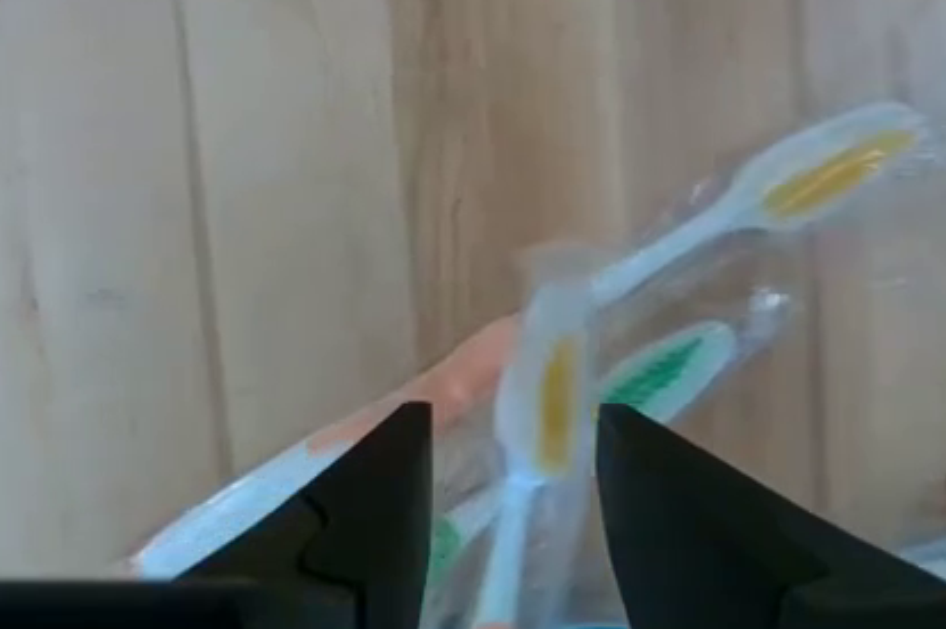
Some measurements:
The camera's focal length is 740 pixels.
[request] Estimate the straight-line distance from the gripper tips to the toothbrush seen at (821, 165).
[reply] Roughly 80 millimeters.
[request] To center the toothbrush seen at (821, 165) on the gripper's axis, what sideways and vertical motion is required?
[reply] Right: 59 millimeters, up: 32 millimeters.
